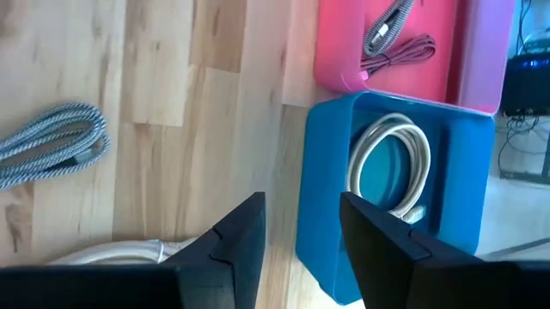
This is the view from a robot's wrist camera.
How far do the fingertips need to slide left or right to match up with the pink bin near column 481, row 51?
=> 25.7cm right, more or less.
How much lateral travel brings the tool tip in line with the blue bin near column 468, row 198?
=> Should be 24.2cm right.
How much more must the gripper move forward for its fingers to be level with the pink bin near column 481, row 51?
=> Roughly 29.8cm ahead of the tips.
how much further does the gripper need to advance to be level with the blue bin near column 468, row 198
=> 23.2cm forward.
